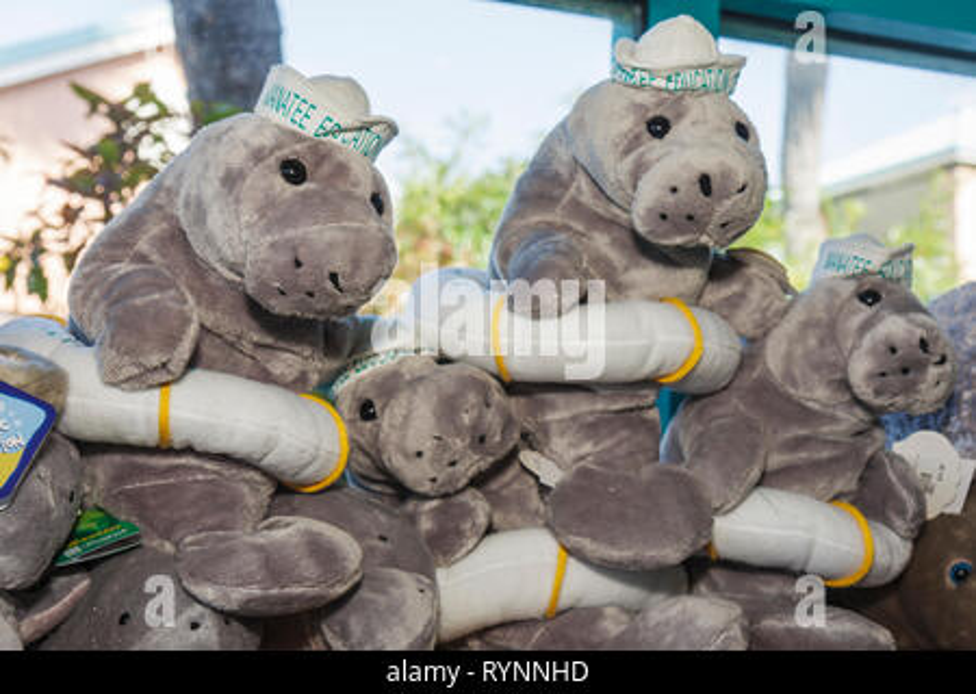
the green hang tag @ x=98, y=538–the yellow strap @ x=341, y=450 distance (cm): 13
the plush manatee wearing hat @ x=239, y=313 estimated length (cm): 29
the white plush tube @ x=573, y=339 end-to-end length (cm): 18
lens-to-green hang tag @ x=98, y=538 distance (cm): 65
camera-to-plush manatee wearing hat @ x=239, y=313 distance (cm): 71
